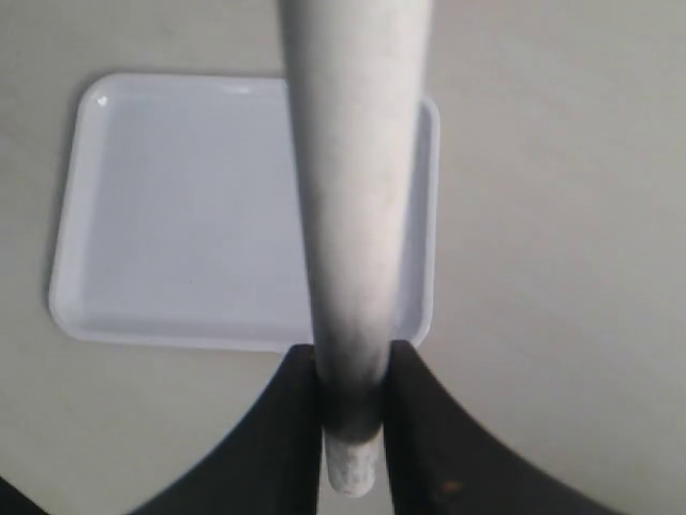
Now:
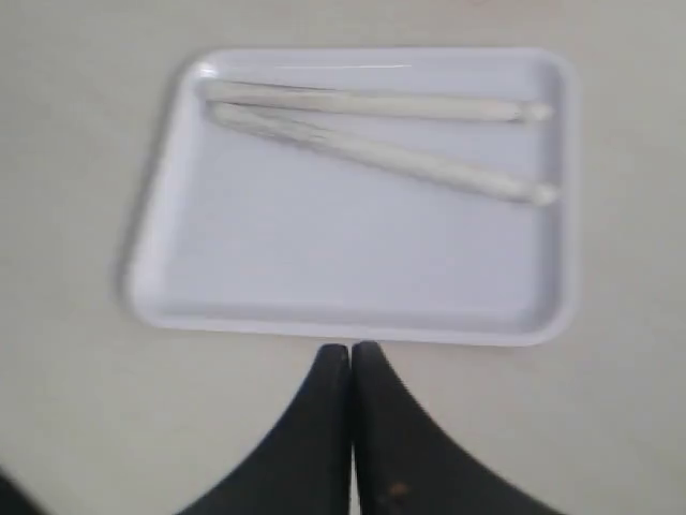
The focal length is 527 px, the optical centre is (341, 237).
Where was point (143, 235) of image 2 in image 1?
[61, 256]
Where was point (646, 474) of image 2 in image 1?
hidden
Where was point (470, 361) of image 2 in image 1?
hidden
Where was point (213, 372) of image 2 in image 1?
[131, 374]
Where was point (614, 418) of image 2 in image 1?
hidden
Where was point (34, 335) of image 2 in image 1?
out of view
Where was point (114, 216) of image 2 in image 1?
[35, 237]
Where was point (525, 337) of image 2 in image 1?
hidden
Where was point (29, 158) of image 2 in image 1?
out of view
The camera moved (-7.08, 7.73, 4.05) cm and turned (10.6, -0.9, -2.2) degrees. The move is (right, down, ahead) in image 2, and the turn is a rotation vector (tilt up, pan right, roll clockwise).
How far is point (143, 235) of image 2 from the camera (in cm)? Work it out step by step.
Match in image 1: (61, 256)
Lens distortion: small
With the camera's turn undone = (61, 256) rotated by (-10.6, 0.9, 2.2) degrees = (63, 344)
Shift in y = 344 - 235 = 109 px
Pixels from centre = 344 - 237 = 107 px
Depth = (focal length · move down - pixels from centre · move ahead) / shift = (527 · 7.73 - 107 · 4.05) / 109 = (4073.71 - 433.35) / 109 = 3640.36 / 109 = 33.4 cm
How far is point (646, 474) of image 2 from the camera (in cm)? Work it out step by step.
Match in image 1: hidden, so can't triangulate
Depth ≈ 28.2 cm
